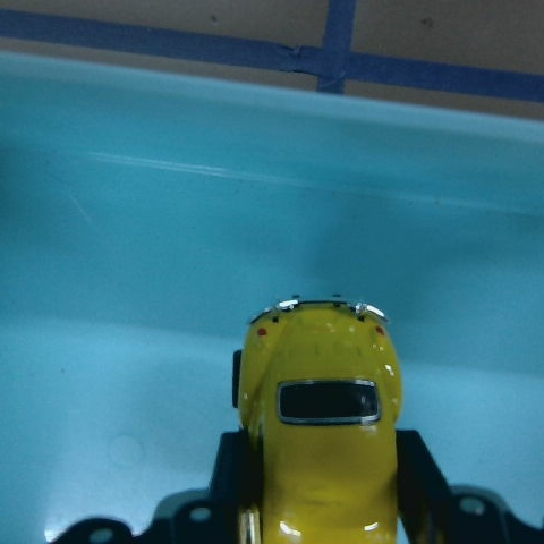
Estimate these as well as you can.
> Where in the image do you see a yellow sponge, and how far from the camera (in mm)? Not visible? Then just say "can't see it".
can't see it
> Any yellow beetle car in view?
yes
